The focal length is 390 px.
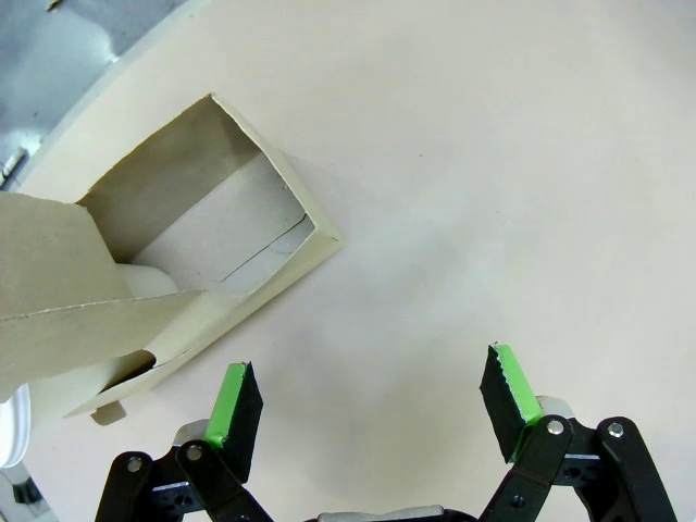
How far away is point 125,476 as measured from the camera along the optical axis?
77 millimetres

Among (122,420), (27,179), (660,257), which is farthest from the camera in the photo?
(27,179)

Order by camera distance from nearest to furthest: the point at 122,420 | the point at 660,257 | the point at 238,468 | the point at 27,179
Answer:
the point at 238,468
the point at 660,257
the point at 122,420
the point at 27,179

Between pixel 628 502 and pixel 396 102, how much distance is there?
24.5 cm

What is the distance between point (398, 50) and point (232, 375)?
23.5cm

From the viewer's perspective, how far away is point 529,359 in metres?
0.22

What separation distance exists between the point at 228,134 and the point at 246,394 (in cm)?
14.8

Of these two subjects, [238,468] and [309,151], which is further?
[309,151]

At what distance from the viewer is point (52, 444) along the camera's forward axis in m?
0.27

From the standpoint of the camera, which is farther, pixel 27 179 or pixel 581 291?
pixel 27 179

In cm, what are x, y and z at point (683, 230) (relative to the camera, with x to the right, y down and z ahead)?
(24.3, -2.7, 21.1)

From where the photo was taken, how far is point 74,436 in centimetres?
26.4

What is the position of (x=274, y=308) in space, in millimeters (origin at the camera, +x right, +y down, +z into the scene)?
(-46, 26, 246)

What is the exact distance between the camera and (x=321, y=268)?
24.4 cm

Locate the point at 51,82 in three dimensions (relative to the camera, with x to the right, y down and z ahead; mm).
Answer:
(-1368, -853, 1307)

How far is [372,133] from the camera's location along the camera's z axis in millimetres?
244

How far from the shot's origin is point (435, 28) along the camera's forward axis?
0.24 m

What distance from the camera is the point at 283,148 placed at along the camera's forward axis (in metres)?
0.25

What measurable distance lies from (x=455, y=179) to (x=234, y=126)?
0.445ft

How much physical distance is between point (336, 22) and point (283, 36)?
0.134ft

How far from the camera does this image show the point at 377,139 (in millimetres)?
244

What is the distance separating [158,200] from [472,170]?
19.5cm

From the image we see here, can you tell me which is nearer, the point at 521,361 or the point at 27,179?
the point at 521,361
